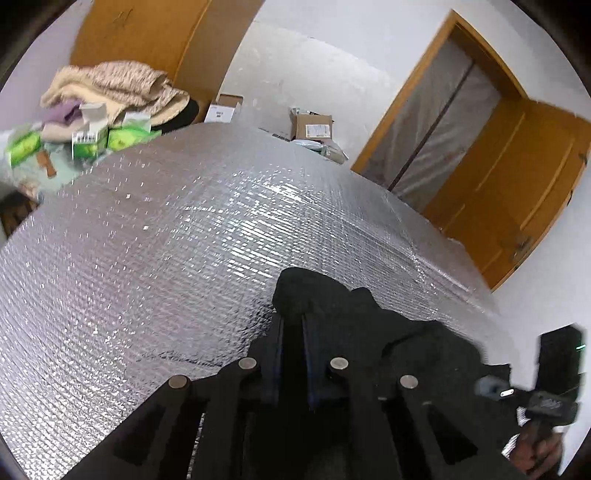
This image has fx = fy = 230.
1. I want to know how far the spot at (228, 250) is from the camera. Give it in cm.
About 18 centimetres.
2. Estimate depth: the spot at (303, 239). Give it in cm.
About 24 centimetres.
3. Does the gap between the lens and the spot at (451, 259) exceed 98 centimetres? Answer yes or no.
No.
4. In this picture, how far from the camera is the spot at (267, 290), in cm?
About 17 centimetres.
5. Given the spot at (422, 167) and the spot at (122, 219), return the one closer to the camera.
The spot at (122, 219).
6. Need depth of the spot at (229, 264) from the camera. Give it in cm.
About 17 centimetres.
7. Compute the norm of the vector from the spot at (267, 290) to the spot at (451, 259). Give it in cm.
About 52 centimetres.
